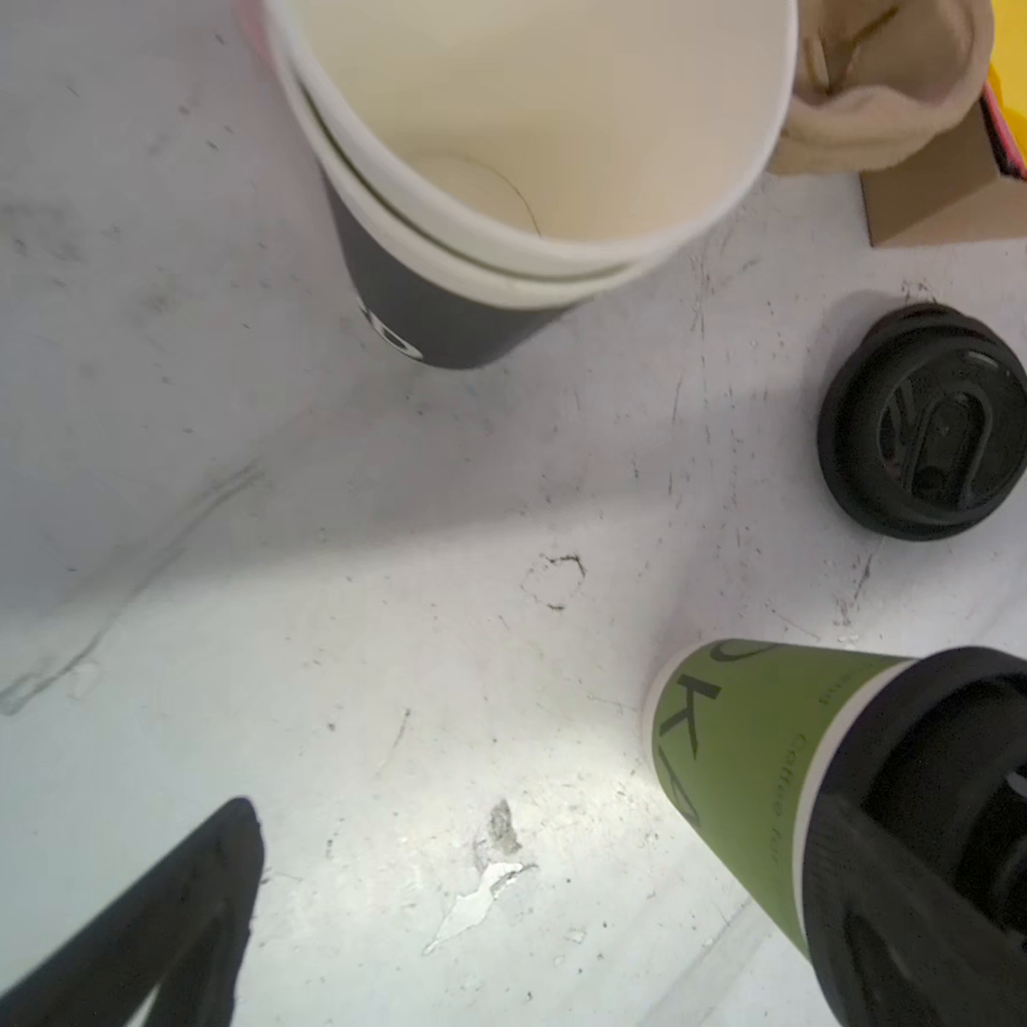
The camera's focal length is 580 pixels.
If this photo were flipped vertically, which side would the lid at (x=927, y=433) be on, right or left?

Right

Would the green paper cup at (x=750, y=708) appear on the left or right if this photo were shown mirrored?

Left

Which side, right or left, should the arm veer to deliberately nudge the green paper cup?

Right

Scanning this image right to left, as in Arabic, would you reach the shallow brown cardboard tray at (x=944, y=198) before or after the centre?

Before

